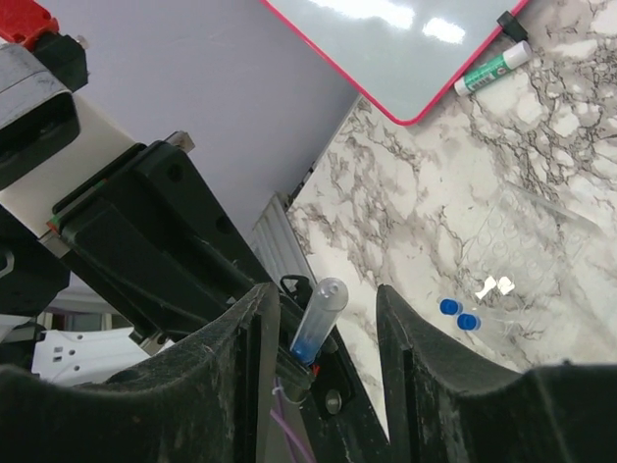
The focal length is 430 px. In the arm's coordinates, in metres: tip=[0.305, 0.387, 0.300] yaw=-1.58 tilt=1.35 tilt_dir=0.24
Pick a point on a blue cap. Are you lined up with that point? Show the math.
Blue cap: at (468, 321)
Spot straight below the gripper: (610, 347)
Offset right in the image ≈ -0.070 m
Offset up in the image ≈ 0.021 m
Image right, in the arm's axes = (cos(yaw), sin(yaw)) = (cos(-1.58), sin(-1.58)) = (-0.009, -1.000)
Image up, in the arm's axes = (-sin(yaw), cos(yaw)) = (1.000, -0.009)
Move = offset right × image right + offset up × image up = -0.070 × (-0.009, -1.000) + 0.021 × (1.000, -0.009) = (0.022, 0.070) m
Goal = tip + move = (0.305, 0.387) + (0.022, 0.070) = (0.327, 0.457) m
Distance to move = √(0.022² + 0.070²) = 0.073 m
Lined up (within 0.02 m)? 0.073 ≥ 0.02, so no
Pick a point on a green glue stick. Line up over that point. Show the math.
Green glue stick: at (517, 54)
Spot straight below the gripper: (610, 347)
Offset right in the image ≈ -0.016 m
Offset up in the image ≈ 0.281 m
Image right, in the arm's axes = (cos(yaw), sin(yaw)) = (cos(-1.58), sin(-1.58)) = (-0.009, -1.000)
Image up, in the arm's axes = (-sin(yaw), cos(yaw)) = (1.000, -0.009)
Move = offset right × image right + offset up × image up = -0.016 × (-0.009, -1.000) + 0.281 × (1.000, -0.009) = (0.281, 0.013) m
Goal = tip + move = (0.305, 0.387) + (0.281, 0.013) = (0.586, 0.400) m
Distance to move = √(0.281² + 0.013²) = 0.281 m
Lined up before the move (within 0.02 m)? 0.281 ≥ 0.02, so no
